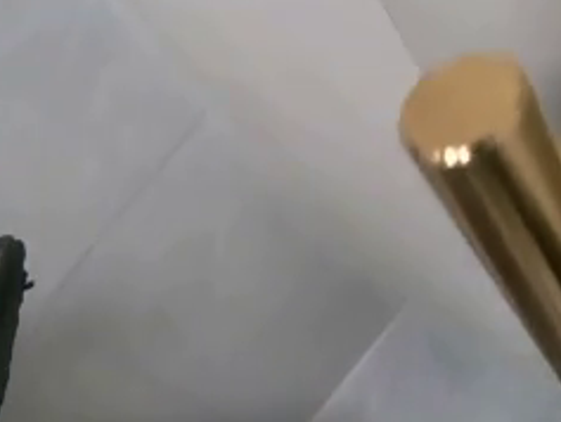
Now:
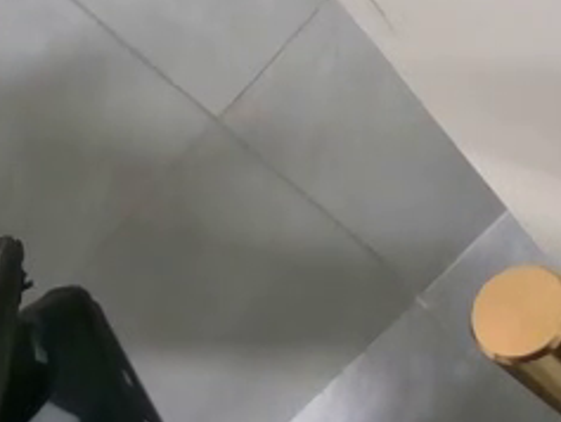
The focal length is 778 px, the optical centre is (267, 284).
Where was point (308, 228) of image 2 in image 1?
[152, 407]
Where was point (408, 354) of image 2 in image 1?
out of view
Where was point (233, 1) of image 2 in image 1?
[43, 189]
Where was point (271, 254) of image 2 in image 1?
out of view
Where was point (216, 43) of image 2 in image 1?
[30, 232]
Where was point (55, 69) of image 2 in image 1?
out of view
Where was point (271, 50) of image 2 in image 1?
[90, 234]
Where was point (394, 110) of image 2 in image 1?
[228, 279]
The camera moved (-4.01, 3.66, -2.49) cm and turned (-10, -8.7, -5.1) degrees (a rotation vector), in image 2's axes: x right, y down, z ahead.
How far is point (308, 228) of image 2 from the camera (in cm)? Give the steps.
In image 1: (152, 407)
Lens distortion: small
Corrected for the turn = (152, 407) rotated by (10, 8.7, 5.1) degrees = (267, 264)
Disparity in x = 267 − 308 = -41 px
Pixels from centre = 267 − 267 = 0 px
Depth = (focal length × move right − pixels from centre × move ahead) / disparity = (778 × (-4.01) − 0 × (-2.49)) / (-41) = (-3119.78 − 0) / (-41) = -3119.78 / (-41) = 76.1 cm
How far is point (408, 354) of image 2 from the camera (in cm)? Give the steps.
In image 1: out of view, so can't triangulate
Depth ≈ 89.5 cm
